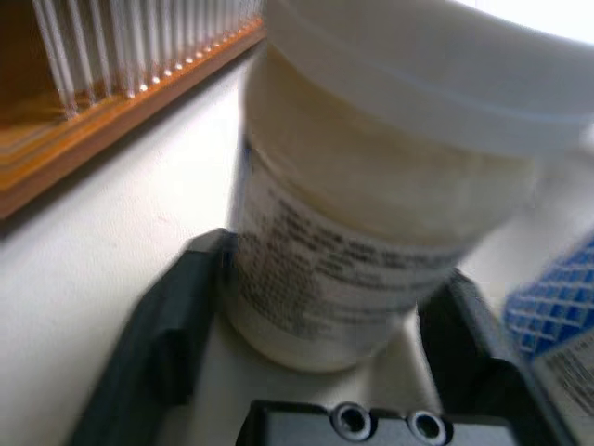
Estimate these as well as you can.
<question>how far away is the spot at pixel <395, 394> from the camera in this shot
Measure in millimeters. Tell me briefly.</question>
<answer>The camera is separated from the spot at pixel <395, 394> by 96 millimeters.</answer>
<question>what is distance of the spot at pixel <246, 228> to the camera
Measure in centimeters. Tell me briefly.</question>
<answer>The spot at pixel <246, 228> lies at roughly 7.2 centimeters from the camera.</answer>
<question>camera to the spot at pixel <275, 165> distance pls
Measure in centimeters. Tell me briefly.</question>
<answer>The distance from the camera to the spot at pixel <275, 165> is 6.0 centimeters.</answer>
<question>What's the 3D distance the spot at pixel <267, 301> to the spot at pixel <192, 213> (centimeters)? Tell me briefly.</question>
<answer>The distance from the spot at pixel <267, 301> to the spot at pixel <192, 213> is 6.8 centimeters.</answer>
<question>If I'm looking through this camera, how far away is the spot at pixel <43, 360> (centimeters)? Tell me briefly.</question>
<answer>In camera coordinates, the spot at pixel <43, 360> has a depth of 8.8 centimeters.</answer>
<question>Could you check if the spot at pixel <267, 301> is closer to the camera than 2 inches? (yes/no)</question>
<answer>no</answer>
